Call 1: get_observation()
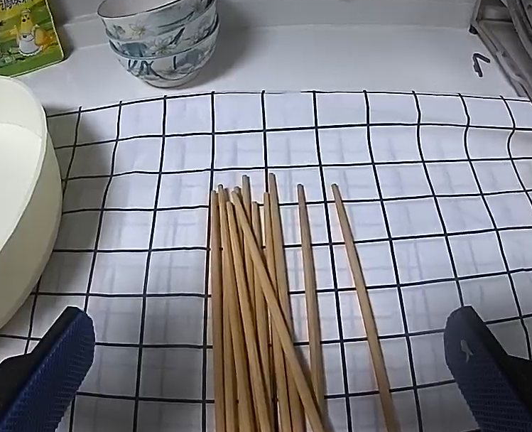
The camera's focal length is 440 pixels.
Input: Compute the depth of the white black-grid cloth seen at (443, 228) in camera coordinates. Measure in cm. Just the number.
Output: 33.3
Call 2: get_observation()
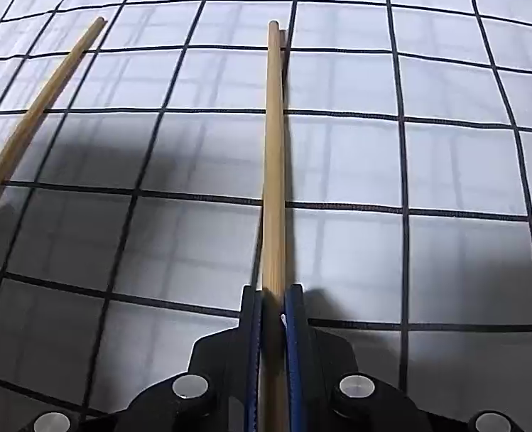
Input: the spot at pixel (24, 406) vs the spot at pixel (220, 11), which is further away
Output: spot at pixel (220, 11)
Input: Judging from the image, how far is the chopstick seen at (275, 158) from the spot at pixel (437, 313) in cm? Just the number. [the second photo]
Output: 7.4
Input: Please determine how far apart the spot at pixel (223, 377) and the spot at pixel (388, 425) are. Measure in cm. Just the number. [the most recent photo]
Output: 3.4
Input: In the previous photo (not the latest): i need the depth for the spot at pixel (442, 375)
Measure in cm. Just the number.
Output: 26.8
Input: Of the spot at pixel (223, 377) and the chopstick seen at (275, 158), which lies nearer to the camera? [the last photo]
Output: spot at pixel (223, 377)
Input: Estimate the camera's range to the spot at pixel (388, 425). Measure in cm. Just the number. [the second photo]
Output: 6.7
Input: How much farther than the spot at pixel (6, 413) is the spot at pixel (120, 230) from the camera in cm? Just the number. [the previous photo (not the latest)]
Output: 27.9
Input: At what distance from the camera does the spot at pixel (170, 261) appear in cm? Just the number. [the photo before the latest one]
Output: 32.7
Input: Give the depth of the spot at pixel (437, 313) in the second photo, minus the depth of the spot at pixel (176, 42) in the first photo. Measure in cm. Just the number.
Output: -25.5
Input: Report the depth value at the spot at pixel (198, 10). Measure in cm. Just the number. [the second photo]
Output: 20.0
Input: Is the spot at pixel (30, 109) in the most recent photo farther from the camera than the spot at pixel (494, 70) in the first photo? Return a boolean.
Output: false
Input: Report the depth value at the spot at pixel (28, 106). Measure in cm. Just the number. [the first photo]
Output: 35.1
